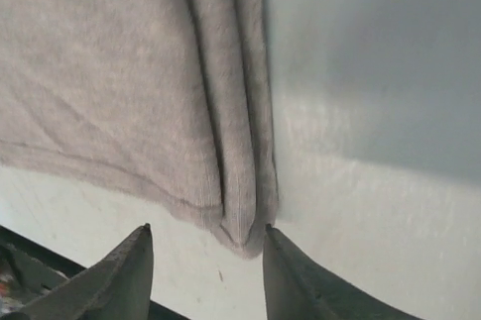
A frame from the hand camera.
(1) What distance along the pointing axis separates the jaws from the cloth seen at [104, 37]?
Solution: 95 mm
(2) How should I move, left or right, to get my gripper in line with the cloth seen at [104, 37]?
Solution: Left
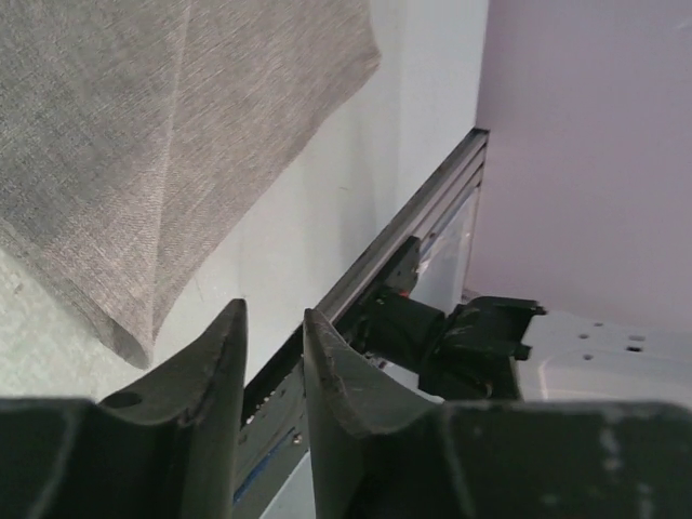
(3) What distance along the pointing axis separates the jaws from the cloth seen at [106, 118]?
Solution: 73 mm
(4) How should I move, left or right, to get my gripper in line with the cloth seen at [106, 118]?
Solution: Left
